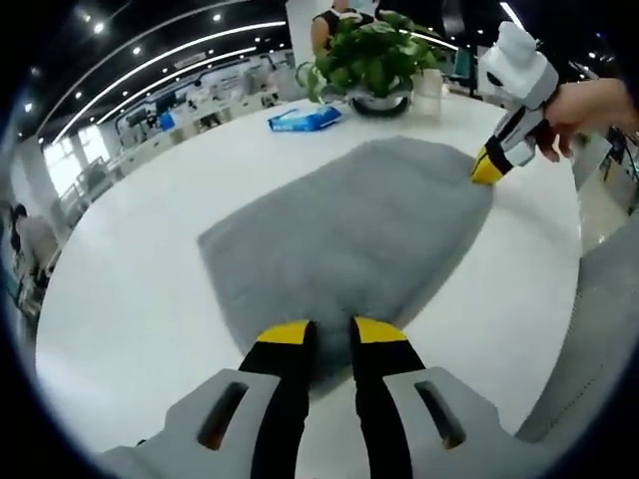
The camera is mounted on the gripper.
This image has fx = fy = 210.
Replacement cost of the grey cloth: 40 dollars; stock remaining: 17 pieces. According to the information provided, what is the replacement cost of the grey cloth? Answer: 40 dollars
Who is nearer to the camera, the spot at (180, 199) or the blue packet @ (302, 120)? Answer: the spot at (180, 199)
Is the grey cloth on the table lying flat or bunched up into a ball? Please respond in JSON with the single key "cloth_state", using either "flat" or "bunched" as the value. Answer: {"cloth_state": "flat"}
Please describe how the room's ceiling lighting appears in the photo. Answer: Bright strip lights and small spotlights shine from a dark ceiling.
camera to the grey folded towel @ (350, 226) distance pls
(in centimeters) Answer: 17.6 cm
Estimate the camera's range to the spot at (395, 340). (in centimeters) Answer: 8.5 cm
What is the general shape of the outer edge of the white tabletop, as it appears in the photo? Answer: Rounded
